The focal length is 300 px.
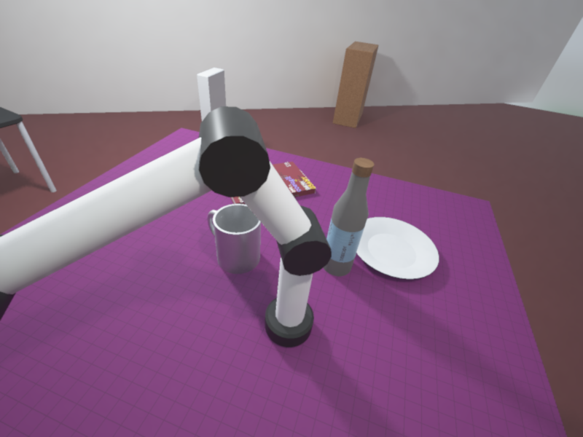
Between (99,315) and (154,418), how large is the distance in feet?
0.628

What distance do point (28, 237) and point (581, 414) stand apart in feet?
5.486

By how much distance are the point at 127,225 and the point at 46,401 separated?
0.314m

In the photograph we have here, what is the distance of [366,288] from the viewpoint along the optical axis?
0.557 metres

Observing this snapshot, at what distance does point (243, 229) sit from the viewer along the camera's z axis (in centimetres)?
59.3

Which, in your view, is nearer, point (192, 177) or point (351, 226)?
point (192, 177)

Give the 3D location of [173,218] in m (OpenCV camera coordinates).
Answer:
(-0.263, -0.001, 0.663)

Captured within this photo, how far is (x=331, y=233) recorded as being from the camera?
1.723 feet

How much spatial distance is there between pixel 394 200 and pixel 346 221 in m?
0.359

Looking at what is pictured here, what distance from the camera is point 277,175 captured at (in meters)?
0.288

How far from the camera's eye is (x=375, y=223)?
685 mm

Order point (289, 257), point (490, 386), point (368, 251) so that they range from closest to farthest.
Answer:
point (289, 257), point (490, 386), point (368, 251)

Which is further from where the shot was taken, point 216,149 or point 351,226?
point 351,226

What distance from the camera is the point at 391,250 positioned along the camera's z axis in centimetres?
63.5

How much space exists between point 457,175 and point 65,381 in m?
2.664

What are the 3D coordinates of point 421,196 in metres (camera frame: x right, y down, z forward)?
(0.359, -0.061, 0.820)

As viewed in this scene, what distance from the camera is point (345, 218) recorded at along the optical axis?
0.487 m

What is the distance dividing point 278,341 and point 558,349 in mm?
1476

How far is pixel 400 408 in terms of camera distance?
15.87 inches

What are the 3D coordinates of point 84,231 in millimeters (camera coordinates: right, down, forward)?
(-162, 10, 232)

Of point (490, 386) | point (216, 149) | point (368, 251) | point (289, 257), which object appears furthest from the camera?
point (368, 251)

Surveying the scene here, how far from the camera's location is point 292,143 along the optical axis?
2.594 m

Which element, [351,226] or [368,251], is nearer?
[351,226]
